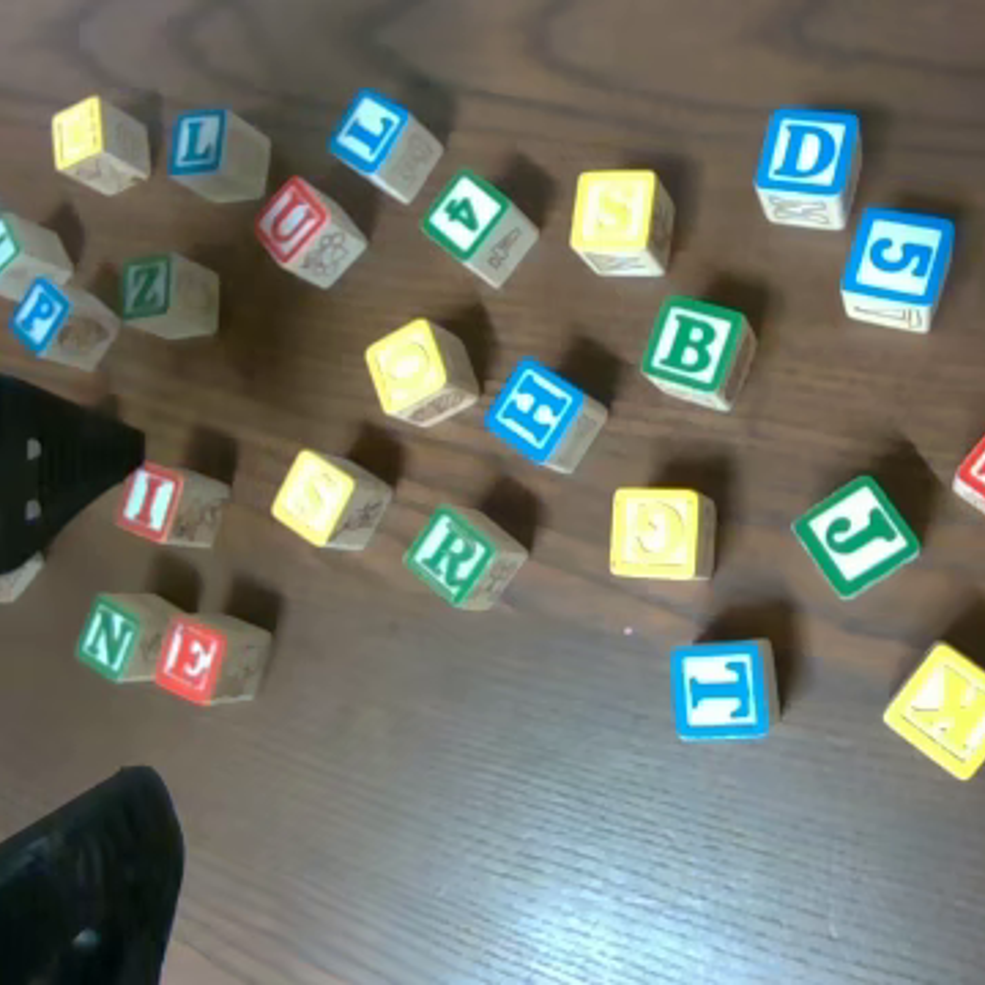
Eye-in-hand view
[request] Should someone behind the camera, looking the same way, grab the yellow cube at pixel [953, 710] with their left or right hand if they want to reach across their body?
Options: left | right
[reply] left
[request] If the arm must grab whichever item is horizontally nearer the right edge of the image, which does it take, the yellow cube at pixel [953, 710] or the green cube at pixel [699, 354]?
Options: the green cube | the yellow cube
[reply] the yellow cube
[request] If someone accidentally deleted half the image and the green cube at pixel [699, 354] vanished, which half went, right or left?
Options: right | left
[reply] right
